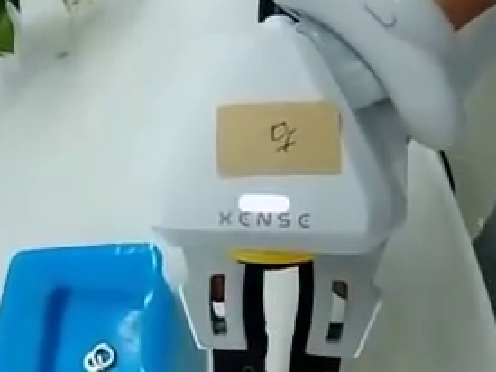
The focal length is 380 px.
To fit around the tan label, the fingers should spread 0.6 in.
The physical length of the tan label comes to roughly 1.0 in.
